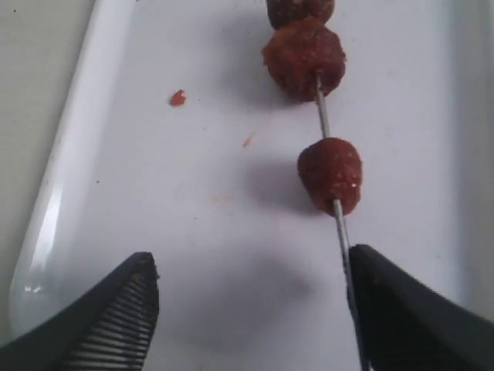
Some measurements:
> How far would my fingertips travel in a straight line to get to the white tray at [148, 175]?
7.9 centimetres
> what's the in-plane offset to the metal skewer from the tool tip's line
Right by 2.7 centimetres, up by 4.9 centimetres
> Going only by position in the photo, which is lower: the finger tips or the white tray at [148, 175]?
The finger tips
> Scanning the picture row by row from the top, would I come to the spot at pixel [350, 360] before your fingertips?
No
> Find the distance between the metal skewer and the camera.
14.5 centimetres
